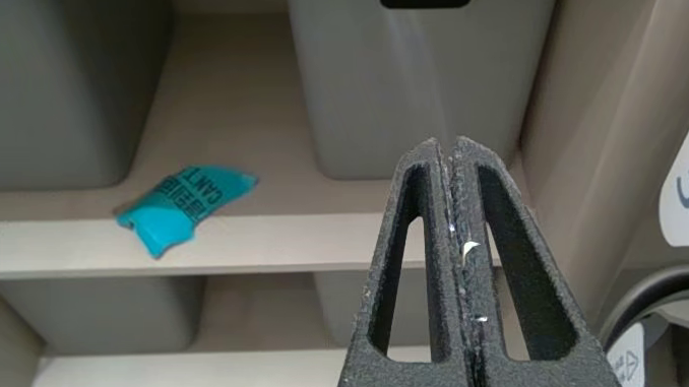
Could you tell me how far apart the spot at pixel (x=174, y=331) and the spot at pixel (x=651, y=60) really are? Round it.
Straight line: 0.82 m.
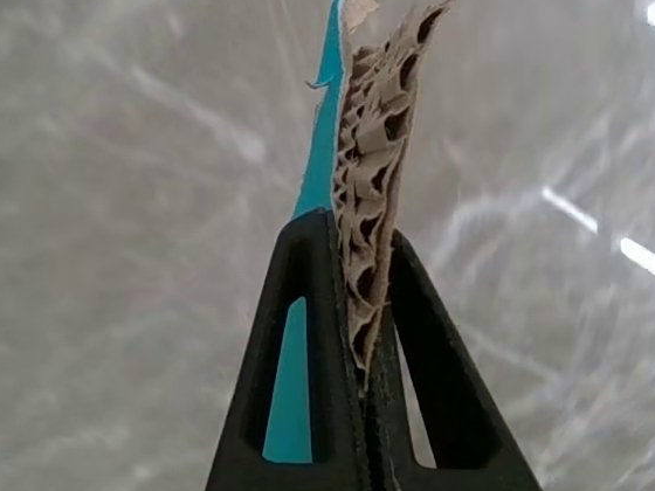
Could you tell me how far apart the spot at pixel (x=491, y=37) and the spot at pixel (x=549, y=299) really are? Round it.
Straight line: 0.11 m.
